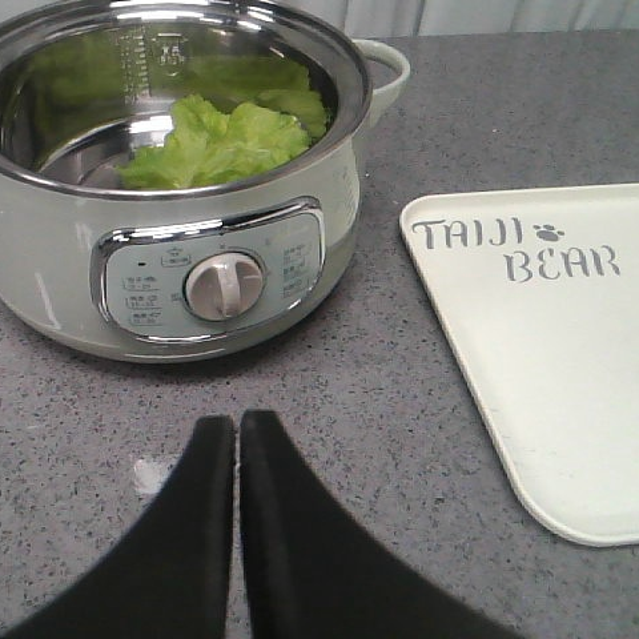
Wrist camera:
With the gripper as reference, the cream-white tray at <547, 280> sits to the right.
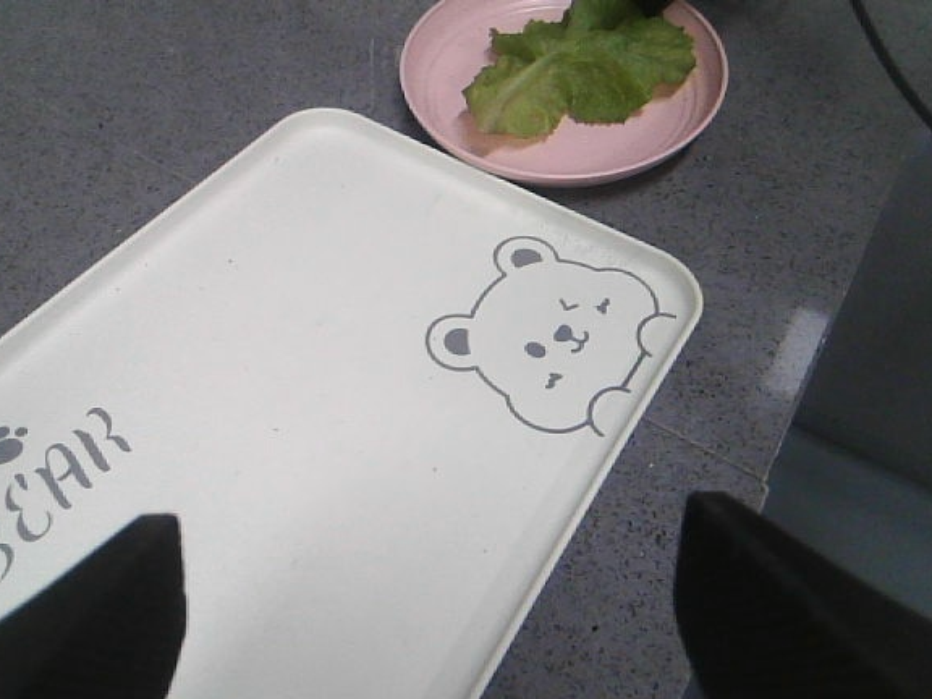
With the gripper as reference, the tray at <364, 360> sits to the left.
